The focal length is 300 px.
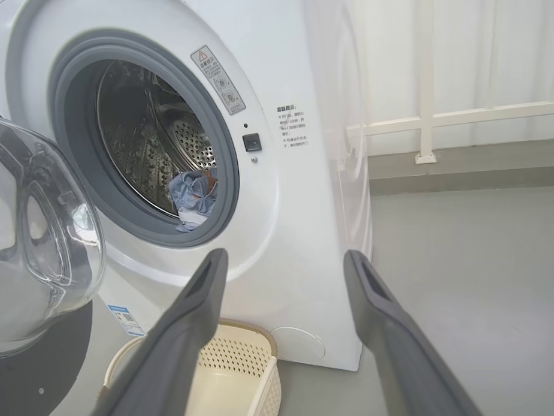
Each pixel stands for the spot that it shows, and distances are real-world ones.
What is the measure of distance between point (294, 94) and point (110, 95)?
452 millimetres

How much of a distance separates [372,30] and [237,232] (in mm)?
1064

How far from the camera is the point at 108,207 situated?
1.790 feet

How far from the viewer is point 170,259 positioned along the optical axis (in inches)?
22.15

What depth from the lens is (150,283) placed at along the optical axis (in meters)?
0.59

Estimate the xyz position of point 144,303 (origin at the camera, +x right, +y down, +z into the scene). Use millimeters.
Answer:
(-298, 212, 636)

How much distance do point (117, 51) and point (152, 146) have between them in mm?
470

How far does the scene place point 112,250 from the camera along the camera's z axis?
1.930ft

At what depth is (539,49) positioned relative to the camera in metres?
1.00

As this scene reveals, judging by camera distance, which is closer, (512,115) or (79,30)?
(79,30)

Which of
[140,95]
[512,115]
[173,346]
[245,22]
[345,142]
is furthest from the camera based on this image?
[512,115]

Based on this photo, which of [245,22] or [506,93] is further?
[506,93]

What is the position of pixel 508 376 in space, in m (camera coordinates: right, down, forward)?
(0.409, 0.296, 0.483)

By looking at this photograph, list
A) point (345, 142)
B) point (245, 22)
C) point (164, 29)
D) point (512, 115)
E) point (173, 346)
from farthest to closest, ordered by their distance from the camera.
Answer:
point (512, 115) → point (345, 142) → point (164, 29) → point (245, 22) → point (173, 346)

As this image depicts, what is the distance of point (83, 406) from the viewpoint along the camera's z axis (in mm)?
601

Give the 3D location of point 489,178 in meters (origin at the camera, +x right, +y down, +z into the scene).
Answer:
(0.748, -0.105, 1.041)

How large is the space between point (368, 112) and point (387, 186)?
1.113ft

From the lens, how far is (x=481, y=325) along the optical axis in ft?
1.92

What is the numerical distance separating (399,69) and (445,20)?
0.20 metres

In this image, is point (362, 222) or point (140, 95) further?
point (140, 95)

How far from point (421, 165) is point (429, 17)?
0.51 metres

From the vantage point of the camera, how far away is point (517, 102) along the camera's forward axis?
1.09 metres

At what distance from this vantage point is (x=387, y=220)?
40.20 inches
